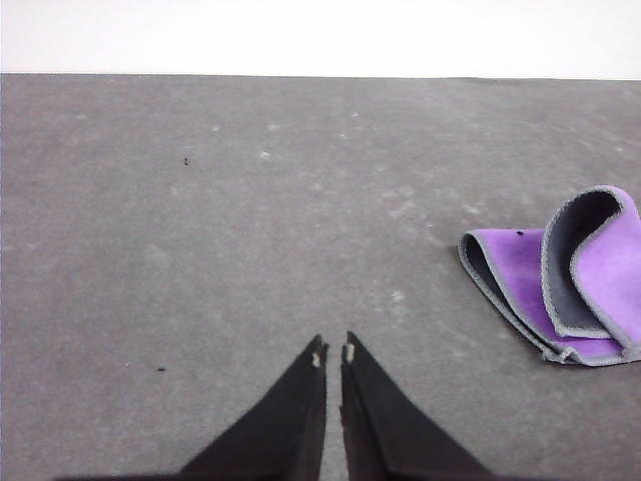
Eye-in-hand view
Question: How far into the scene is the spot at pixel (482,76), counting from the camera?
Answer: Looks like 77.7 centimeters.

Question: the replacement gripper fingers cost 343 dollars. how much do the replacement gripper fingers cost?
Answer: they cost 343 dollars.

Question: Is the spot at pixel (434,276) further away from the camera than the spot at pixel (325,320)? Answer yes or no.
Answer: Yes

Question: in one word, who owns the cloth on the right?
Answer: unknown

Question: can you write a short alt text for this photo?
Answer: a folded cloth lies on a dark, speckled surface in front of a gripper.

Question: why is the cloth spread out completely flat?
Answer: it isn't spread flat, it's folded over on itself.

